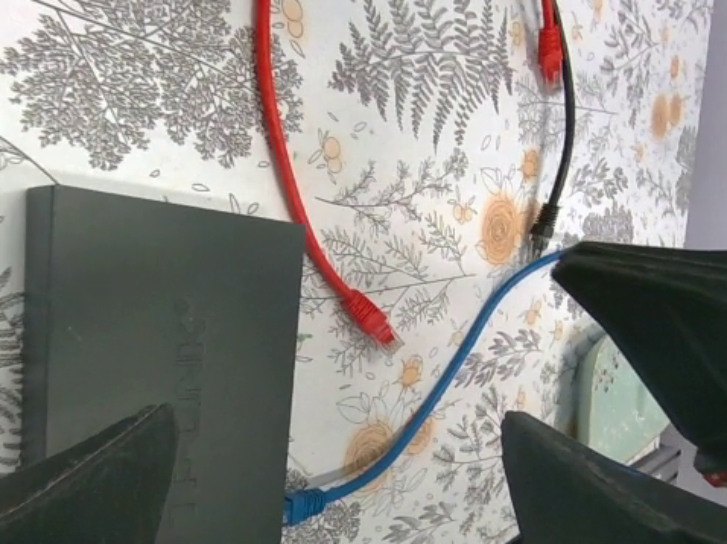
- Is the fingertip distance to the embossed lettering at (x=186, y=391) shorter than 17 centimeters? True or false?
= true
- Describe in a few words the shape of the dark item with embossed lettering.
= Flat, rectangular box
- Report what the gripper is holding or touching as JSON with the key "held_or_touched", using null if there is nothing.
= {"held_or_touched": "blue cable"}
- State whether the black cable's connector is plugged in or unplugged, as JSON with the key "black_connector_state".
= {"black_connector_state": "unplugged"}
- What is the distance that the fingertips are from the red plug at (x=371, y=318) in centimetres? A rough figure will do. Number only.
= 16
